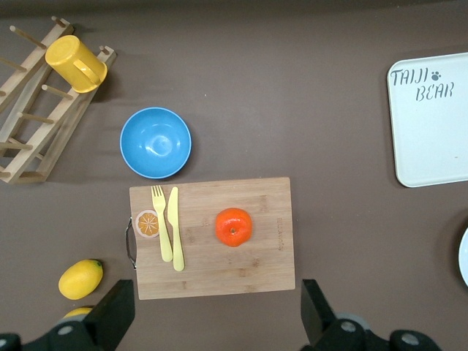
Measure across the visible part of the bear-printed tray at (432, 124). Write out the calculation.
Real size: about 27.0 cm
Edge pixels: (426, 57), (438, 184)
Apparent size = sqrt((438 - 426)^2 + (184 - 57)^2) = 128 px
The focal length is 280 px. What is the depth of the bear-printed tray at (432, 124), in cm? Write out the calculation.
Depth = focal length * real size / apparent size = 280 * 27.0 / 128 = 59.1 cm
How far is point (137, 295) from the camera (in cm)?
60.0
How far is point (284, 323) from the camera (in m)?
0.609
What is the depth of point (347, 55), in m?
0.588
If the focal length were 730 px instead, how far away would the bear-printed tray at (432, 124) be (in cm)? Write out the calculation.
Depth = focal length * real size / apparent size = 730 * 27.0 / 128 = 154.0 cm
